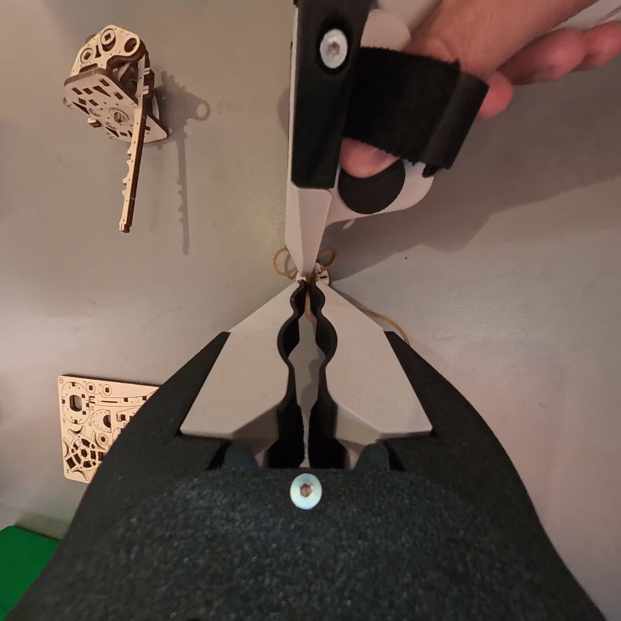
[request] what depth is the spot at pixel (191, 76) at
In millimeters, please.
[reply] 169mm
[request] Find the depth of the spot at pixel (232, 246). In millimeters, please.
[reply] 174mm
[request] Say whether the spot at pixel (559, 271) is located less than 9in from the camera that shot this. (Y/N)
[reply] Y
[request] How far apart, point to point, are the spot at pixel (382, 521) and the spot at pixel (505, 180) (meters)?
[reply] 0.161m
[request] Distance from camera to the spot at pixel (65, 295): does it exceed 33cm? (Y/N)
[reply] N
